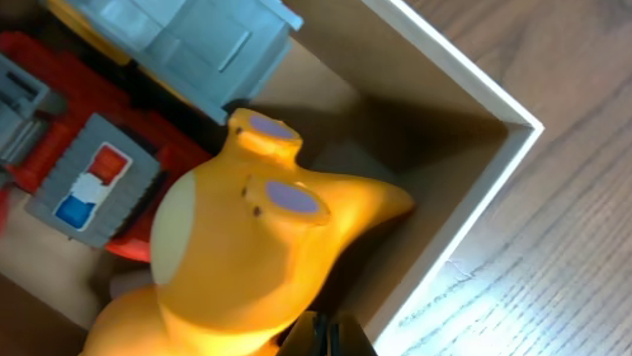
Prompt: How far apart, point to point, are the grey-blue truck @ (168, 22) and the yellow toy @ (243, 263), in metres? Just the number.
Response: 0.086

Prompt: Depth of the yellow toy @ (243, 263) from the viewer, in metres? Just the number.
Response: 0.112

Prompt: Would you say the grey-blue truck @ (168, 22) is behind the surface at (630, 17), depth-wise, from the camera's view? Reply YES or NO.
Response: NO

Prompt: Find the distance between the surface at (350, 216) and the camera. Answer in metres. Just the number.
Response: 0.134

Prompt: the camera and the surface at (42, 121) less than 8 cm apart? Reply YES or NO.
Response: NO

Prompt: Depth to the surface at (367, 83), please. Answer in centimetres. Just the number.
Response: 18.7

